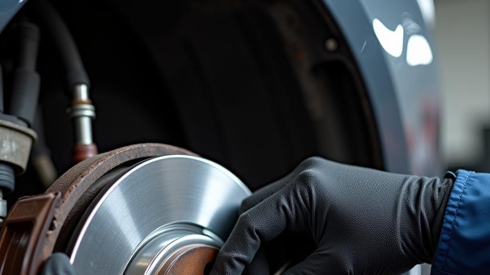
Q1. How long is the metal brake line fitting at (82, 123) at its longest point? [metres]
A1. 0.063 metres

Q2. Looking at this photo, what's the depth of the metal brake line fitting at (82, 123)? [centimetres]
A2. 89.5 centimetres

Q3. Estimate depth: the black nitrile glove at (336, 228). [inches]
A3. 34.4 inches

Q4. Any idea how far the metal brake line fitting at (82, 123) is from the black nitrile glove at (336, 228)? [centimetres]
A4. 23.0 centimetres

